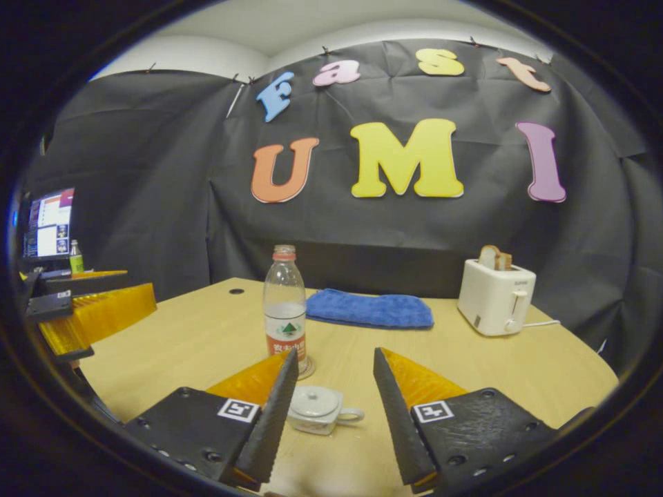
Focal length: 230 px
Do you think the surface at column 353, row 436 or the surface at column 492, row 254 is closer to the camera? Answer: surface at column 353, row 436
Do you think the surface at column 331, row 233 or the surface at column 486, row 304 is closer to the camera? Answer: surface at column 486, row 304
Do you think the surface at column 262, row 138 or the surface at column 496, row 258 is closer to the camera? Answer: surface at column 496, row 258
